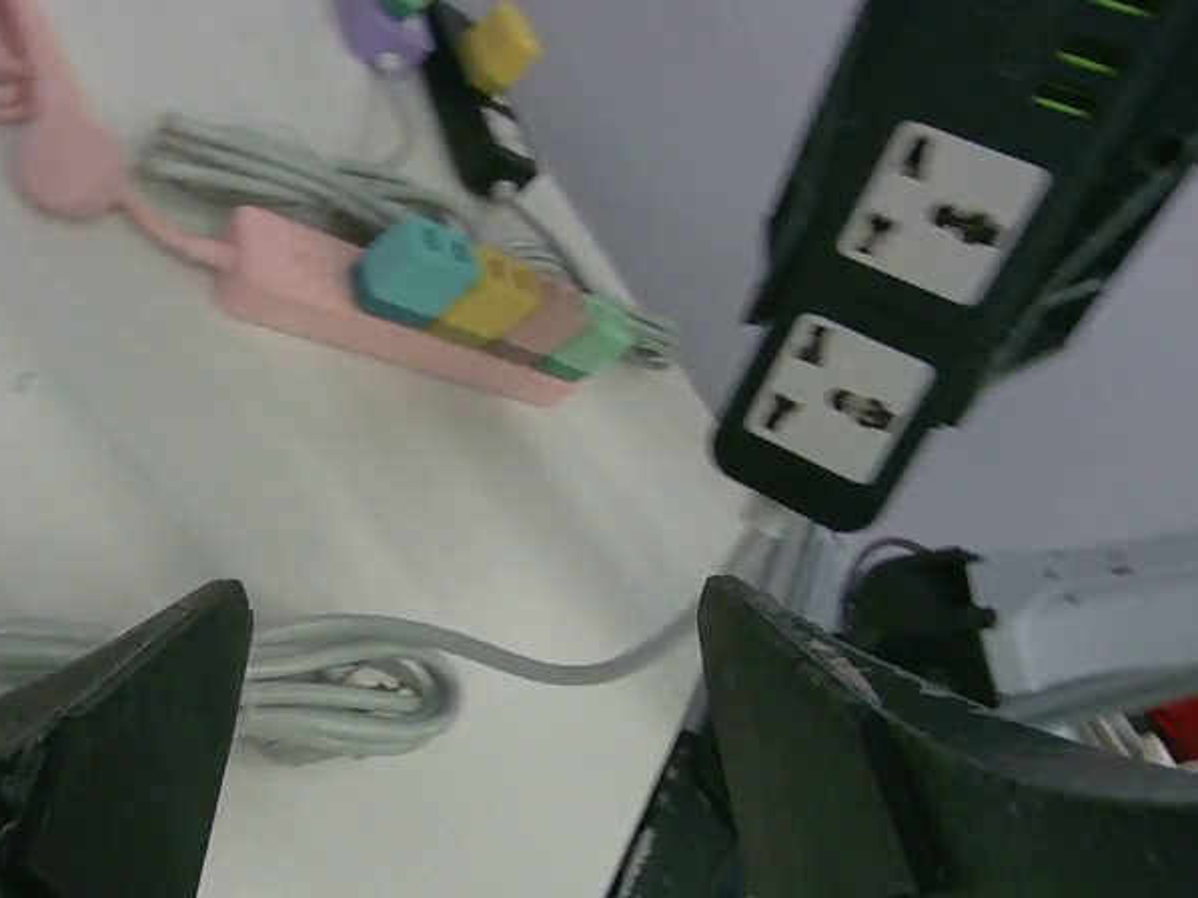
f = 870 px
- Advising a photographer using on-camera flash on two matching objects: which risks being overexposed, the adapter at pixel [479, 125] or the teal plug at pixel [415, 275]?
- the teal plug
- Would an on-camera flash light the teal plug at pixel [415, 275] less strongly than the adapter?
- no
